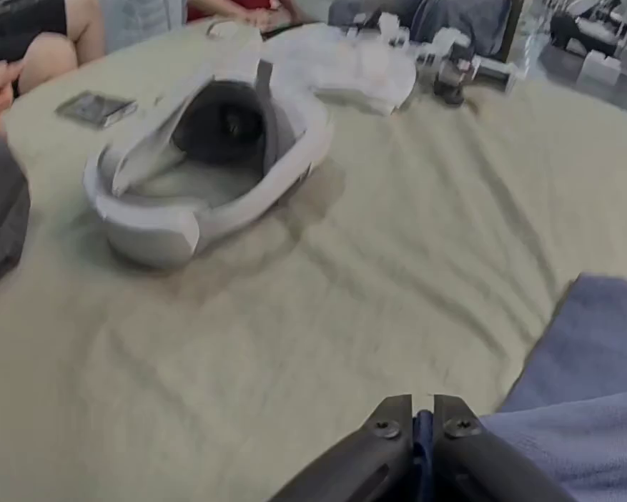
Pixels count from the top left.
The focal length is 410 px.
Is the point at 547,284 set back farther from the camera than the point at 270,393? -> Yes.
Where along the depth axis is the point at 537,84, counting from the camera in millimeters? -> 773 mm.
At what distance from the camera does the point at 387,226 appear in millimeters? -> 393 mm.
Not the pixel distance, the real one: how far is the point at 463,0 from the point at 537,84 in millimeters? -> 358 mm.
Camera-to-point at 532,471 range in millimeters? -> 64 mm.
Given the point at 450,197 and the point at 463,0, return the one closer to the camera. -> The point at 450,197.
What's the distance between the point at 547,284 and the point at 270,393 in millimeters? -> 265 mm.
